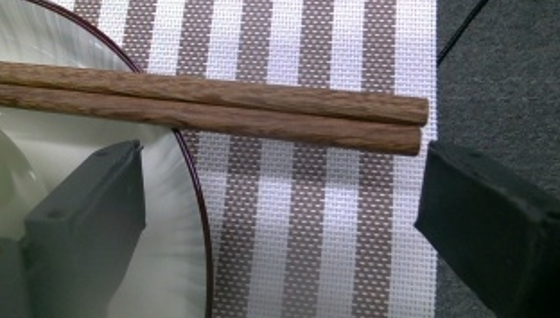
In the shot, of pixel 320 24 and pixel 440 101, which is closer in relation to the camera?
pixel 320 24

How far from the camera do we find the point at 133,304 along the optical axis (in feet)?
0.39

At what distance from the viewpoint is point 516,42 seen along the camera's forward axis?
0.80 meters

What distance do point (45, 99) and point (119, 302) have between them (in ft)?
0.22

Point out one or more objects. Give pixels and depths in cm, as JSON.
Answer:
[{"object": "striped mat", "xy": [298, 13], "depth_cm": 14.5}, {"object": "saucer", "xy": [182, 282], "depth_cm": 11.3}]

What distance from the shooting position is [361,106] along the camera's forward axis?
0.340 feet

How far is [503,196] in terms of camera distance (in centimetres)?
7.4

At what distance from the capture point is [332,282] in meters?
0.13

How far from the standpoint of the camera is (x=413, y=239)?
0.443 ft

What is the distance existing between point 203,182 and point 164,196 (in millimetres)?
20

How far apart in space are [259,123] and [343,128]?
2.3 centimetres

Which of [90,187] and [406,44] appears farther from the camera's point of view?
[406,44]

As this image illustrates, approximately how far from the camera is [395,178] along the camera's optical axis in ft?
0.45

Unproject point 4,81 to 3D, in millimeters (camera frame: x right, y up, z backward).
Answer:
(-84, 23, -110)

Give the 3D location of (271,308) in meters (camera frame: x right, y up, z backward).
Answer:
(-0.003, -0.049, -0.133)

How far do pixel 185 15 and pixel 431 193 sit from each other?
10.8 centimetres

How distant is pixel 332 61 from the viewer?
0.14m
